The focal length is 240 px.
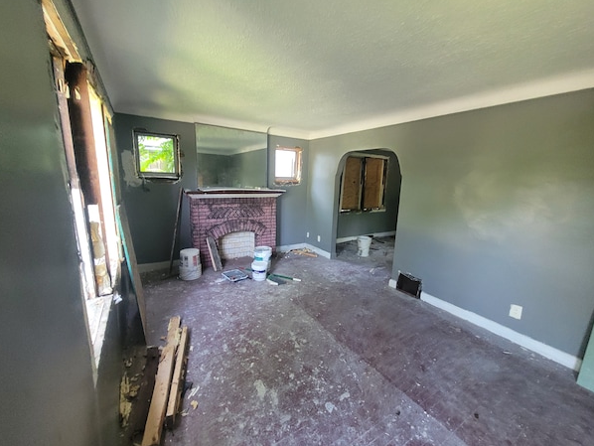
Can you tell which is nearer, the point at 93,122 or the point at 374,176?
the point at 93,122

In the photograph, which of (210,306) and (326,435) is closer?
(326,435)

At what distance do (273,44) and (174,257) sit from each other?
3.34 meters

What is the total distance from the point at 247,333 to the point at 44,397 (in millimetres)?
1869

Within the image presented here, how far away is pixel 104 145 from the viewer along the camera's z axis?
6.78 ft

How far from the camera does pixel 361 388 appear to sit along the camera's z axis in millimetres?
1778

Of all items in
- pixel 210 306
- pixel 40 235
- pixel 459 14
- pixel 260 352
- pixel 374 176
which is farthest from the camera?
pixel 374 176

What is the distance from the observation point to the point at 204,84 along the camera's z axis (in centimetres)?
236

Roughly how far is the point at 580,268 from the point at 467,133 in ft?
4.93

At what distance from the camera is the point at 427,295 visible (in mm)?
2992

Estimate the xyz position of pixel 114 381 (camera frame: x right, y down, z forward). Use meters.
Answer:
(-1.15, 1.00, 1.60)

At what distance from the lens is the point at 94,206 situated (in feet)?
5.11

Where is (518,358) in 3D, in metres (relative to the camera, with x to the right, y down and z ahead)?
(1.95, 1.18, 2.11)

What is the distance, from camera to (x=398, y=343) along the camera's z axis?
2268 mm

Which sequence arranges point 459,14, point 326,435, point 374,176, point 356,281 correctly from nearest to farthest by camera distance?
point 459,14 → point 326,435 → point 356,281 → point 374,176

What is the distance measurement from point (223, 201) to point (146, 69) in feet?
6.88

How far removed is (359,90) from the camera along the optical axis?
7.54 ft

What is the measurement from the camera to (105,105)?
210cm

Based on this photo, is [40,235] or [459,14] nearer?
[40,235]

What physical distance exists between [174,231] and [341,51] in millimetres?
3290

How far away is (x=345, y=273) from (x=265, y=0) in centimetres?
341

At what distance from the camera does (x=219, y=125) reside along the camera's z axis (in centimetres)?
381

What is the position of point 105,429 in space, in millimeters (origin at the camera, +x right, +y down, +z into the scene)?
(-930, 1007, 1247)
